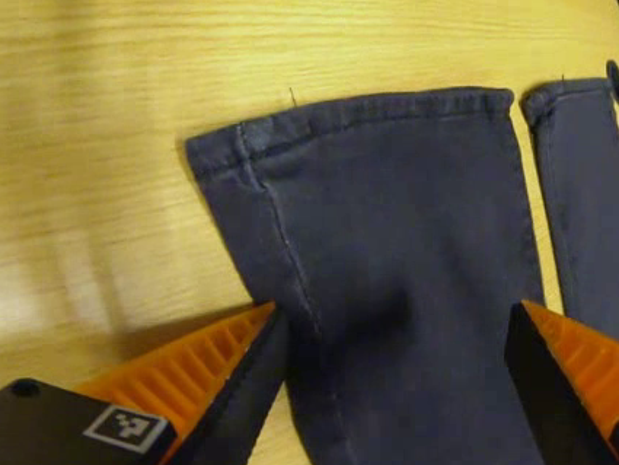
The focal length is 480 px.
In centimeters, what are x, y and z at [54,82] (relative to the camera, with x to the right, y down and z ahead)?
(-8.2, -4.6, 12.3)

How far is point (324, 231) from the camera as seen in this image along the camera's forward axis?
0.175m

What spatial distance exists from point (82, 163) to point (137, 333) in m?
0.061

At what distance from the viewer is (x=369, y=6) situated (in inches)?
7.63

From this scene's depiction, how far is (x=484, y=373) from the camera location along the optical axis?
0.225 m

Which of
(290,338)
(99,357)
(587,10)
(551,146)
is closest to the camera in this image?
(99,357)

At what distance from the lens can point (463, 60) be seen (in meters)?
0.233

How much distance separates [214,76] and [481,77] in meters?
0.166

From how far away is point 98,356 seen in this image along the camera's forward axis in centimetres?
13.4

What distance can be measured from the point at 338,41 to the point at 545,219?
0.188 m

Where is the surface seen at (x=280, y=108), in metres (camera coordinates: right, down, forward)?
(-0.012, -0.052, 0.170)

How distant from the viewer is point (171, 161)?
0.484 ft

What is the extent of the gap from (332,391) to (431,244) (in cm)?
8.7

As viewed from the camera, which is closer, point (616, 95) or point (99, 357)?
point (99, 357)

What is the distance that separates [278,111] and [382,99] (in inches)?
2.08

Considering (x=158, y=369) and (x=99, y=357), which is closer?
(x=158, y=369)

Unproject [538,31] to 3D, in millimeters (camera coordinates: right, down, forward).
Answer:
(169, -167, 286)

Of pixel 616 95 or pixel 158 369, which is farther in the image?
pixel 616 95

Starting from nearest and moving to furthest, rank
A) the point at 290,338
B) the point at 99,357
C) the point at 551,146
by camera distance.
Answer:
the point at 99,357
the point at 290,338
the point at 551,146

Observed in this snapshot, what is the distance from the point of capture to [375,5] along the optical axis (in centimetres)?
19.6

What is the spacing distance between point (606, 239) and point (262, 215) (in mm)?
298

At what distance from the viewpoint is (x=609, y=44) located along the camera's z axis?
384mm

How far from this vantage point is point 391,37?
0.201 metres
